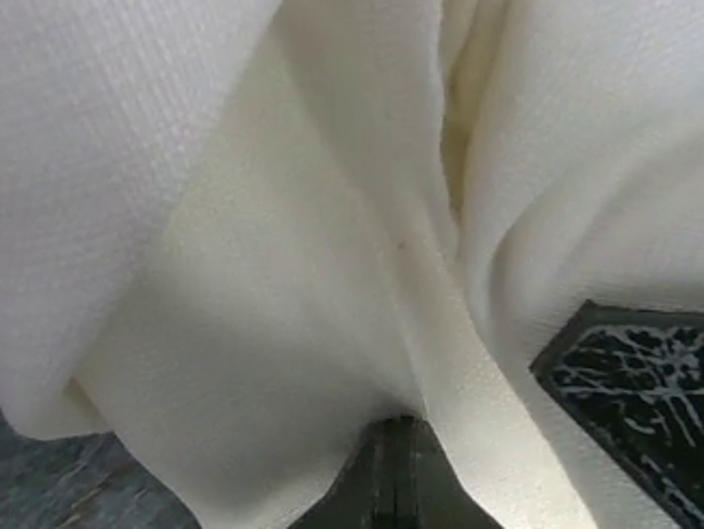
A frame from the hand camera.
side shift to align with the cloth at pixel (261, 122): Left 2 cm.
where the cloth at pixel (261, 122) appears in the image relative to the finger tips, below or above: Above.
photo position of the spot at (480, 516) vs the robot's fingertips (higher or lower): Lower.
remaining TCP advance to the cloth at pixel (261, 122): 2 cm.
